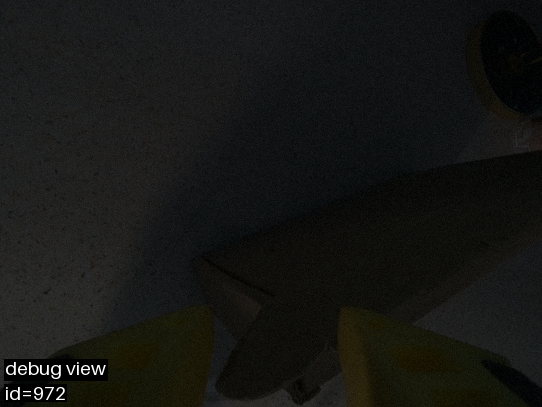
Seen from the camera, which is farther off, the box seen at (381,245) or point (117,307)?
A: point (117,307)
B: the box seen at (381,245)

A

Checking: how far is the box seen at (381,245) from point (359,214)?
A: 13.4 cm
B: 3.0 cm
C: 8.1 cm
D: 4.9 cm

C

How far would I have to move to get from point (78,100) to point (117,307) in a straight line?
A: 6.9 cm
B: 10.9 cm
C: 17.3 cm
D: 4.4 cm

C

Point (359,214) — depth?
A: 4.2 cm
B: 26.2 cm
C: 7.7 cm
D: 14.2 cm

B

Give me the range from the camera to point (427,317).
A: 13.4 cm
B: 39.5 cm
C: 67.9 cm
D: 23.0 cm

B

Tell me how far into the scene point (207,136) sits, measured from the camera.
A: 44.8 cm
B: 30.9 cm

B

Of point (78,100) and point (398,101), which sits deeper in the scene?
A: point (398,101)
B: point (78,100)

A

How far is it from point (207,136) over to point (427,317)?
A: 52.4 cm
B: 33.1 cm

B

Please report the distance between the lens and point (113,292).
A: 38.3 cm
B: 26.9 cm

B

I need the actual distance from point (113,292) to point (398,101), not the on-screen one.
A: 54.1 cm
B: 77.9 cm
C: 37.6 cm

C

